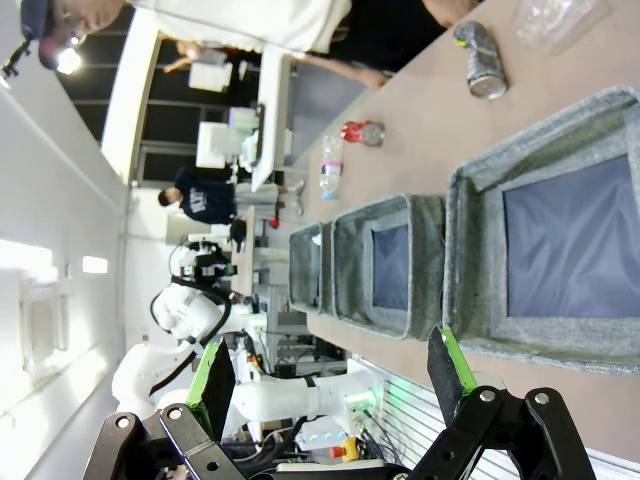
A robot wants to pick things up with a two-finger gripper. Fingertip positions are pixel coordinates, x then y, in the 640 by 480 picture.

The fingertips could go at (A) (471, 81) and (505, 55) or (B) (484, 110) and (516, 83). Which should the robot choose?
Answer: A

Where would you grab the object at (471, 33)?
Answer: [[459, 52], [495, 27]]

